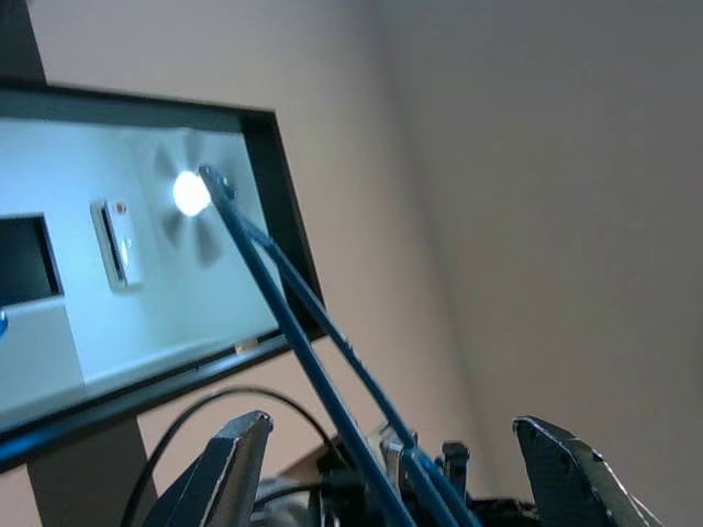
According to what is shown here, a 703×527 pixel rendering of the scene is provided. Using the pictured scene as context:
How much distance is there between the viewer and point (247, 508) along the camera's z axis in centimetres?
8.8

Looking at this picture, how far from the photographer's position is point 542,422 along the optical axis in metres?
0.100

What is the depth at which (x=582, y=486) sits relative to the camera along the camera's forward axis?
0.258ft

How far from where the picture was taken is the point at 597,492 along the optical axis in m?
0.074

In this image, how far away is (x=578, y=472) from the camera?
0.264 ft

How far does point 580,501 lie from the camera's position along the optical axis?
7.9 centimetres
